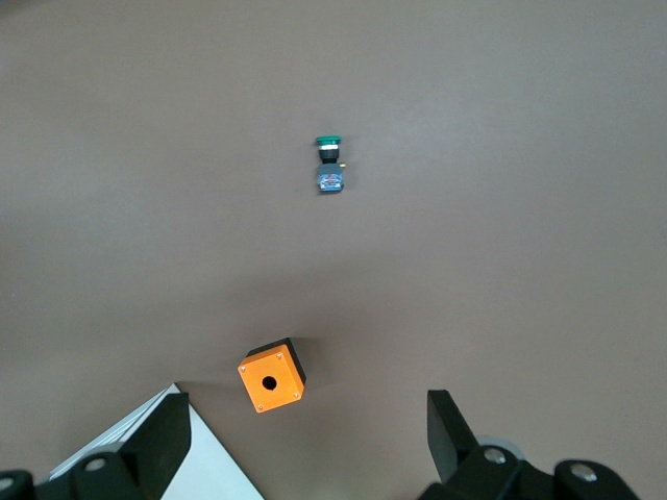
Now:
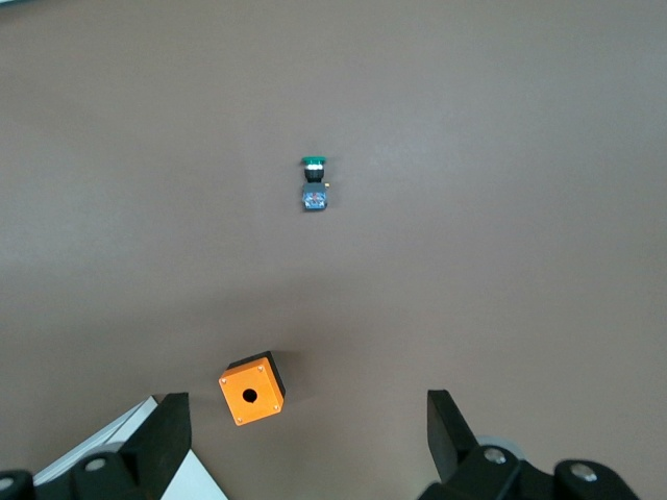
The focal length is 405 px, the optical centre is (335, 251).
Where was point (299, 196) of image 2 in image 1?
[314, 178]
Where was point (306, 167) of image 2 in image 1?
[321, 147]
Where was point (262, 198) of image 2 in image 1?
[276, 181]
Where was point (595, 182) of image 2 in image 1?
[635, 153]
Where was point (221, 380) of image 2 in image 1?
[240, 368]
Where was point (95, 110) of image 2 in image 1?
[106, 98]
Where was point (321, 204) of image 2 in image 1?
[337, 186]
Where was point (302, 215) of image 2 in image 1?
[318, 197]
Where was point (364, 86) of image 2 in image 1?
[379, 59]
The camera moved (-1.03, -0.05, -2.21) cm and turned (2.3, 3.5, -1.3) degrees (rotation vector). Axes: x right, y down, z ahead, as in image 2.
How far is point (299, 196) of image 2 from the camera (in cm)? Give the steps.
Match in image 1: (314, 178)
Lens distortion: small
With the camera's turn undone = (314, 178) rotated by (-2.3, -3.5, 1.3) degrees = (291, 194)
Shift in x = 291 − 299 = -8 px, too small to triangulate
Estimated depth ≈ 63.0 cm
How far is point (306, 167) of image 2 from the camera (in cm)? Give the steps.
Match in image 1: (321, 147)
Lens distortion: small
With the camera's turn undone = (321, 147) rotated by (-2.3, -3.5, 1.3) degrees = (299, 163)
Shift in x = 299 − 306 = -7 px, too small to triangulate
Estimated depth ≈ 59.9 cm
